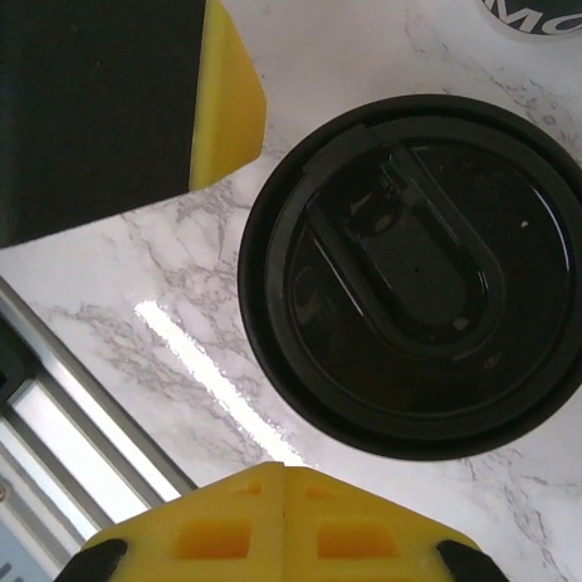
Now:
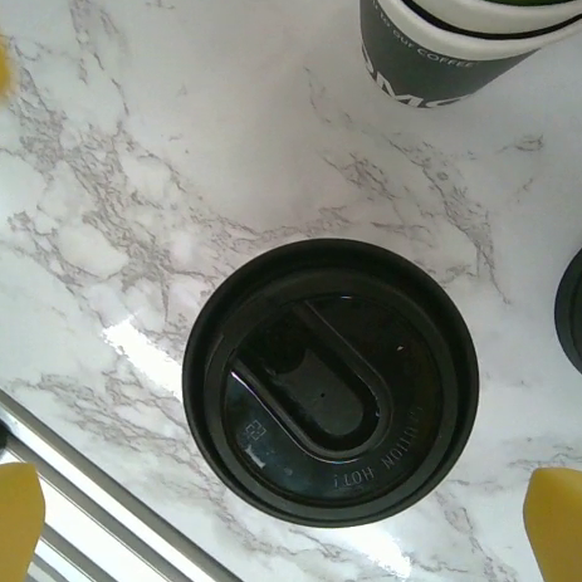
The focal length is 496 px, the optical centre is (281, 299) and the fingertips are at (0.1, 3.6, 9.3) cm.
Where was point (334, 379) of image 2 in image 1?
[435, 253]
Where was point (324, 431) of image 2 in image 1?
[411, 316]
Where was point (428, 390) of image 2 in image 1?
[554, 284]
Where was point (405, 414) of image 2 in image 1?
[520, 310]
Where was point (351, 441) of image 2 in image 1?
[444, 335]
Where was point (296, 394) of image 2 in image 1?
[382, 263]
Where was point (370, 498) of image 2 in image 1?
[456, 415]
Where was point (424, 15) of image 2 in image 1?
out of view
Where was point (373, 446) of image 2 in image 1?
[474, 346]
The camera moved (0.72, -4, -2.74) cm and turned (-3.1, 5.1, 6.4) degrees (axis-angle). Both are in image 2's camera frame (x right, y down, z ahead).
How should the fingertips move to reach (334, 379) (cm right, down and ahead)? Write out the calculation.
In image 1: (435, 253)
Lens distortion: small
Without the rotation = (435, 253) rotated by (3.1, -5.1, -6.4) degrees = (381, 213)
Disparity in y = 213 − 379 = -166 px
Pixels from centre = 213 − 299 = -86 px
Depth = (focal length × move down − pixels from centre × move ahead) / disparity = (496 × (-4) − (-86) × (-2.74)) / (-166) = (-1984 − 235.64) / (-166) = -2219.64 / (-166) = 13.4 cm
Right of the camera = (x − centre x) × depth / focal length = (334 − 281) × 13.4 / 496 = 1.4 cm
Down from the camera = (y − centre y) × depth / focal length = (379 − 299) × 13.4 / 496 = 2.2 cm
From the fingertips = (right, down, depth) − fingertips = (1.4, 2.2, 13.4) − (0.1, 3.6, 9.3) = (1.3, -1.4, 4.1) cm
If I closed now, would that point be between the fingertips? no
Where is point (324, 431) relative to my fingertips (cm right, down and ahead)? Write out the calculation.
In image 1: (411, 316)
Lens distortion: small
Without the rotation = (411, 316) rotated by (3.1, -5.1, -6.4) degrees = (364, 277)
Disparity in y = 277 − 431 = -154 px
Pixels from centre = 277 − 299 = -22 px
Depth = (focal length × move down − pixels from centre × move ahead) / disparity = (496 × (-4) − (-22) × (-2.74)) / (-154) = (-1984 − 60.28) / (-154) = -2044.28 / (-154) = 13.3 cm
Right of the camera = (x − centre x) × depth / focal length = (324 − 281) × 13.3 / 496 = 1.2 cm
Down from the camera = (y − centre y) × depth / focal length = (431 − 299) × 13.3 / 496 = 3.5 cm
From the fingertips = (right, down, depth) − fingertips = (1.2, 3.5, 13.3) − (0.1, 3.6, 9.3) = (1.1, -0.1, 4.0) cm
If I closed now, would that point be between the fingertips? no
